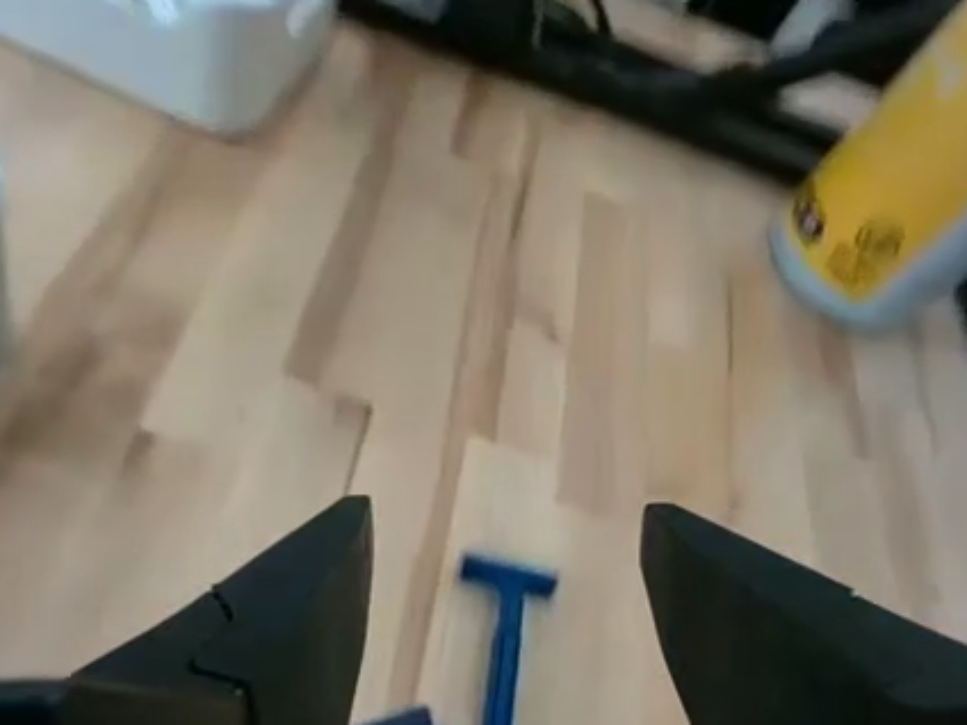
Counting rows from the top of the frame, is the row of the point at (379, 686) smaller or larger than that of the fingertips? Larger
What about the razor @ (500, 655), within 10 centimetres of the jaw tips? No
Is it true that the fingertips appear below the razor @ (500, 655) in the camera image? No
